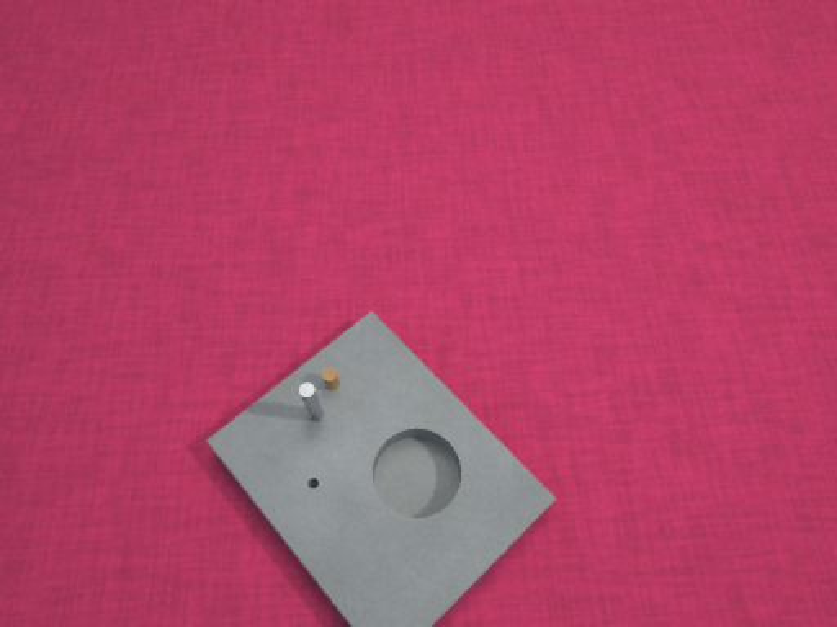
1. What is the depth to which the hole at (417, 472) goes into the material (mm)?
approx. 12 mm
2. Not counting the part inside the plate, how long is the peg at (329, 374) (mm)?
approx. 11 mm
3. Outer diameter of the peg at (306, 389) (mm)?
approx. 6 mm
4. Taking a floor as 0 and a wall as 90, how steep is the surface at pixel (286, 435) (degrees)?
approx. 0°
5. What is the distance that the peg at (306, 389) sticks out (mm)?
approx. 30 mm
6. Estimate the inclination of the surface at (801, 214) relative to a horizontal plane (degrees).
approx. 0°
